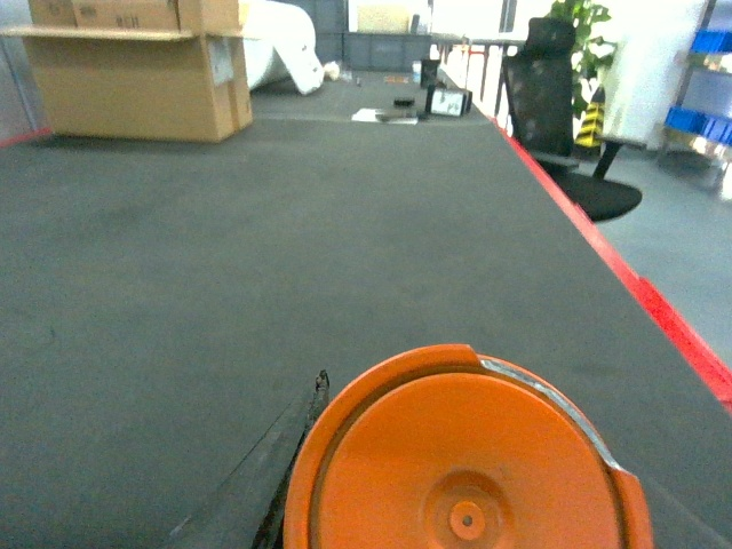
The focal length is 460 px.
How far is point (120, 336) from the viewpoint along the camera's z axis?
47.0 cm

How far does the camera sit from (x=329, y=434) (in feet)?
0.232

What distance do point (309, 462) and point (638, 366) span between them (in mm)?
476

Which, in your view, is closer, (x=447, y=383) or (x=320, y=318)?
(x=447, y=383)

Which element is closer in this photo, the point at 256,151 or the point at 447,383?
the point at 447,383

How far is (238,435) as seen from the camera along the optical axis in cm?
36.6

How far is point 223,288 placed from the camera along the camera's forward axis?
1.827ft

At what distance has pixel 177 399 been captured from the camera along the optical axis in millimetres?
396

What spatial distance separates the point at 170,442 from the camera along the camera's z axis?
35.7 cm

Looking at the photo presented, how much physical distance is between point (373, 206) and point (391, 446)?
30.25 inches

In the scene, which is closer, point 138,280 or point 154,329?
point 154,329

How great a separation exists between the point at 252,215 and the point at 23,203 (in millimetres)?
407

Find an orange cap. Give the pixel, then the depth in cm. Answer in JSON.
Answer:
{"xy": [464, 459], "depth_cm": 6.5}

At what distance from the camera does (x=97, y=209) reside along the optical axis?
2.530 ft

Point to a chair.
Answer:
(567,125)

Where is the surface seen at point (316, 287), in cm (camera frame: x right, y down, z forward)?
(-7.1, 0.3, 56.4)

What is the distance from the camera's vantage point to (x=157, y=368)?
429 millimetres

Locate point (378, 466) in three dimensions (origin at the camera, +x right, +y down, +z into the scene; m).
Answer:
(0.000, 0.026, 0.065)

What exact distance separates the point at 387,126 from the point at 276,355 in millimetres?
1101
